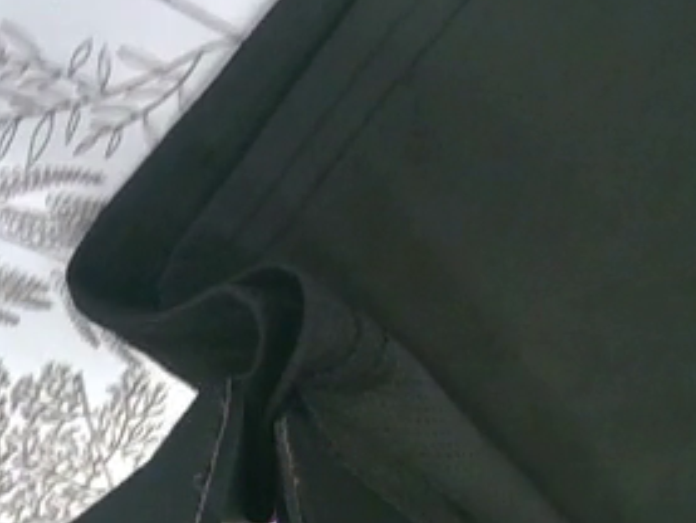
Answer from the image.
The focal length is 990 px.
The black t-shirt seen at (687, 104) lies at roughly 171 mm from the camera.
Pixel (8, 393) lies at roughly 194 mm from the camera.
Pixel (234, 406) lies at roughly 141 mm from the camera.
